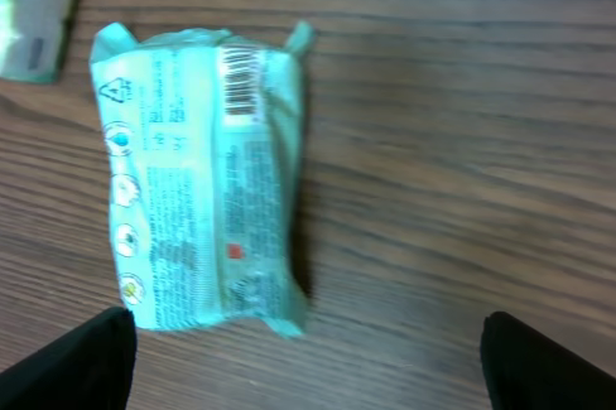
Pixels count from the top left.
How far sideways must you move the gripper to be aligned with the green packet near (198, 87)? (in inches) Answer: left: 1.6
How far sideways must you move the gripper to be aligned with the printed barcode near (240, 54)? (in inches) Answer: left: 1.0
What is the remaining forward travel for the fingers to reach the printed barcode near (240, 54)? (in inches) Just the number. Answer: 2.8
How far is the green packet near (198, 87) beyond where the jaws currently end, along the gripper axis? (in inches) Just the number. Answer: 2.7
